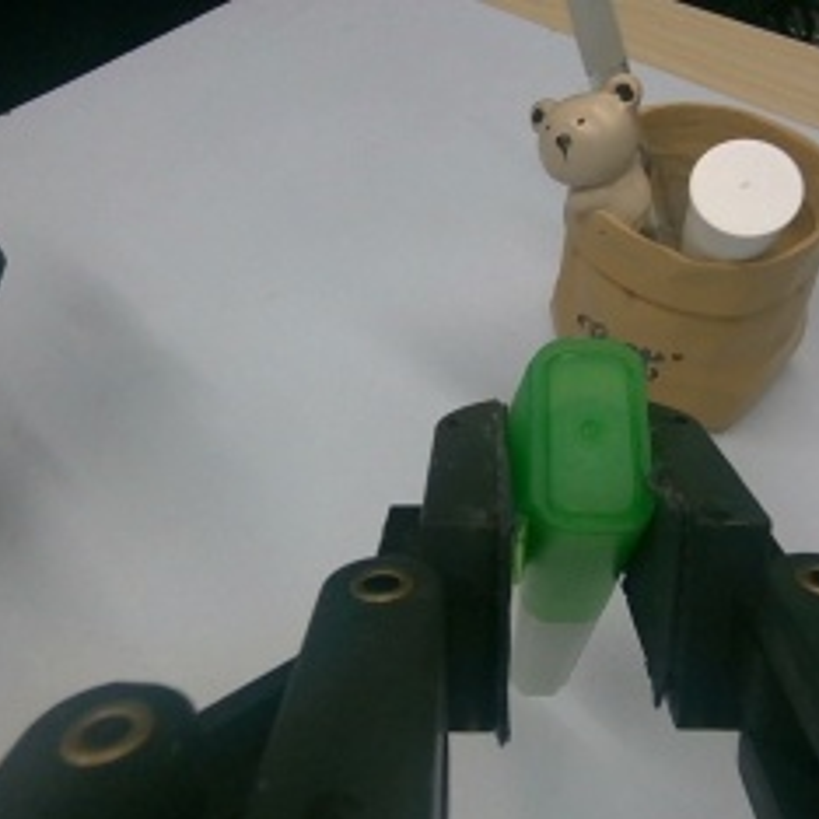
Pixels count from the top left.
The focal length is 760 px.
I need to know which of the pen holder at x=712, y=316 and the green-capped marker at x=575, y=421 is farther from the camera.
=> The pen holder, by depth.
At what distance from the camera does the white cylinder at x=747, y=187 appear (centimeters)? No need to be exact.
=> It's about 18 cm away.
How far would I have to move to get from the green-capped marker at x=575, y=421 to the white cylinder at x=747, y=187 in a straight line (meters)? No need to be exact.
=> 0.12 m
